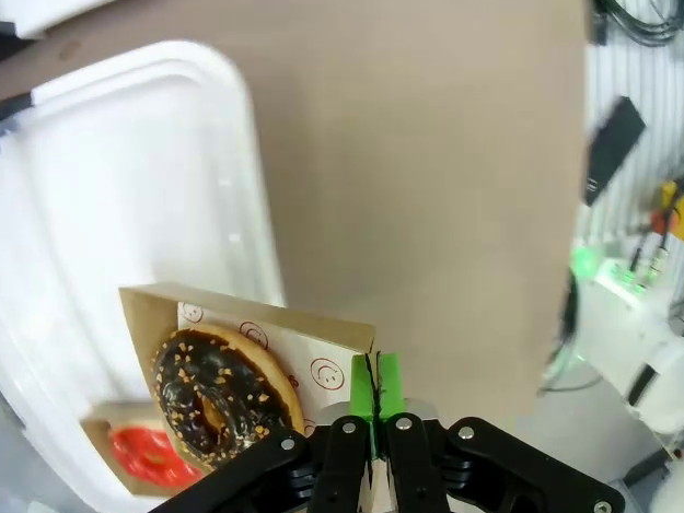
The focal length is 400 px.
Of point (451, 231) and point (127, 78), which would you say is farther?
point (451, 231)

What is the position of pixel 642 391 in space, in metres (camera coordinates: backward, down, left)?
(-0.358, 0.160, -0.362)

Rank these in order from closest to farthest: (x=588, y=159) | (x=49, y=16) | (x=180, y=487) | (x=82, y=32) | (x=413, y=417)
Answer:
1. (x=413, y=417)
2. (x=49, y=16)
3. (x=82, y=32)
4. (x=180, y=487)
5. (x=588, y=159)

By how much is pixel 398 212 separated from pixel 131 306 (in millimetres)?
178

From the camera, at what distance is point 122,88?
0.598ft

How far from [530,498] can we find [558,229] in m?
0.270

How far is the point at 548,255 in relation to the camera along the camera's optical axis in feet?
1.000

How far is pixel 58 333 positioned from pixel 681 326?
1.036 m

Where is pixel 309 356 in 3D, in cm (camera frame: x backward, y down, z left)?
(-15.3, 3.9, 1.3)

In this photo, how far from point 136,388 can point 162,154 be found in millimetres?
201

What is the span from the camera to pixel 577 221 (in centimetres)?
29.5

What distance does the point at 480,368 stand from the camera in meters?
0.349

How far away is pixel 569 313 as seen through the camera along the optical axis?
485 millimetres

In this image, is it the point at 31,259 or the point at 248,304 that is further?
the point at 31,259

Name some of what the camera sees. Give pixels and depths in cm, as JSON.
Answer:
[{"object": "chocolate donut", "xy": [217, 396], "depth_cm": 15.5}]

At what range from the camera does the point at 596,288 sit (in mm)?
476

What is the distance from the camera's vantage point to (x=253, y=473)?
0.086 m

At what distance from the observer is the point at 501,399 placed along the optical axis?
37.8 cm
